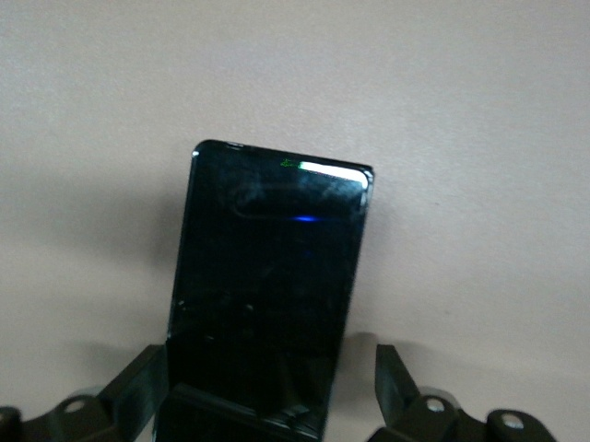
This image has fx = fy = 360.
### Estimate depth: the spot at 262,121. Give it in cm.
14.9 cm

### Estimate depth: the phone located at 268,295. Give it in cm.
13.9 cm

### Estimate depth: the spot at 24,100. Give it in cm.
14.8 cm

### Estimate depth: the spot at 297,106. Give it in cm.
14.8 cm

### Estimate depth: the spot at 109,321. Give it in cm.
15.7 cm

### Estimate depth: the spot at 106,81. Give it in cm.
14.7 cm

